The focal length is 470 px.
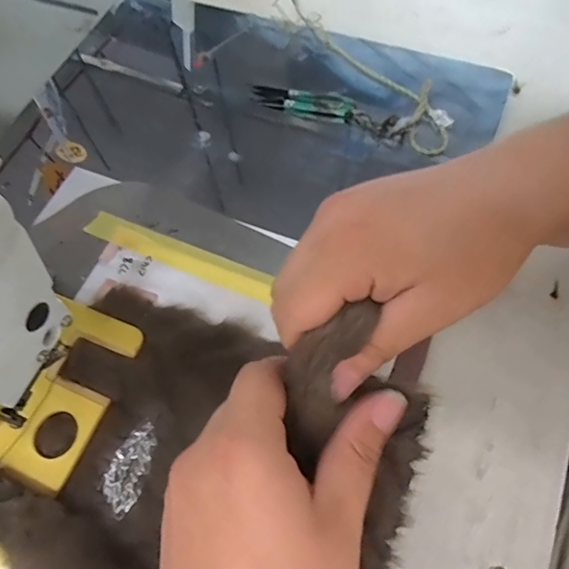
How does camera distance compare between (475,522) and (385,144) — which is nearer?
(475,522)

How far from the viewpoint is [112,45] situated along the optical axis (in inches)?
20.45

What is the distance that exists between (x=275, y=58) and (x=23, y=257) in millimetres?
364

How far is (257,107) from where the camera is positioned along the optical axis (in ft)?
1.521

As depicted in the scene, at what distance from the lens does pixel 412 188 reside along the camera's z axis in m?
0.217

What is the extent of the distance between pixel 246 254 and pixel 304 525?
0.257 m

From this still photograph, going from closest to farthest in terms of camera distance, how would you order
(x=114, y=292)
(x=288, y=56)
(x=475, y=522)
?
(x=475, y=522)
(x=114, y=292)
(x=288, y=56)

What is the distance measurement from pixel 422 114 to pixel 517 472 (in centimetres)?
31.7

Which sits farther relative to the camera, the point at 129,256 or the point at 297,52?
the point at 297,52

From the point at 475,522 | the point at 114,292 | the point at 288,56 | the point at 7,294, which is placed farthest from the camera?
the point at 288,56

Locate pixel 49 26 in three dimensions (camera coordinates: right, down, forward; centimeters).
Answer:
(-28.1, -30.9, 56.1)

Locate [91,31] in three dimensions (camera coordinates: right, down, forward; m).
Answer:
(-0.221, -0.289, 0.535)

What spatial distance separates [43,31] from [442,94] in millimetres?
466

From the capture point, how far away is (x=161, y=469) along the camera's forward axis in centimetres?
31.8

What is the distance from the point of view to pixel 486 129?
17.01 inches

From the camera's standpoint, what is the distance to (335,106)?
45.5 cm

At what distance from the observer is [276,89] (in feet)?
1.547

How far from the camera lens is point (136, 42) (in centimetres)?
51.9

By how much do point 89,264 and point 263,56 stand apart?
0.287 metres

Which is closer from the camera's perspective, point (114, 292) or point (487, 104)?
point (114, 292)

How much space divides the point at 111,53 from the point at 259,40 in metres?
0.162

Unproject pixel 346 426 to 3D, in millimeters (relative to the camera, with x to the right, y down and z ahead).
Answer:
(27, 62, 204)

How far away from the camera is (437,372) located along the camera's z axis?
1.206 ft
